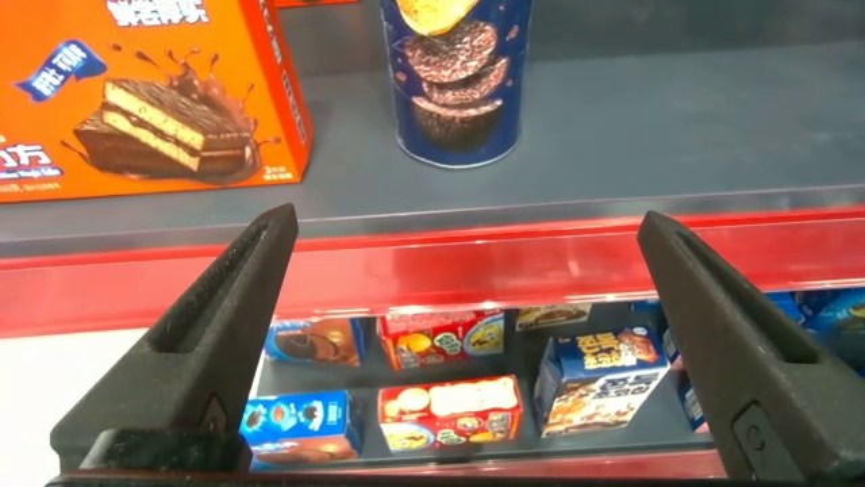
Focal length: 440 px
Which is further off, the blue can or the orange box at (449, 413)? Answer in JSON.

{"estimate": "orange box"}

How far is the red shelf lip at (548, 263) from where the picture was taken? Give it in mm. Answer in JSON.

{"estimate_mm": 210}

In the actual world, the red shelf lip at (548, 263) is how far from the orange box at (449, 413)? Give it in mm. Answer in JSON.

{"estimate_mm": 293}

how long is the orange box at (449, 413) actually, not in the image
Give it in mm. Answer in JSON.

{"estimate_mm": 149}

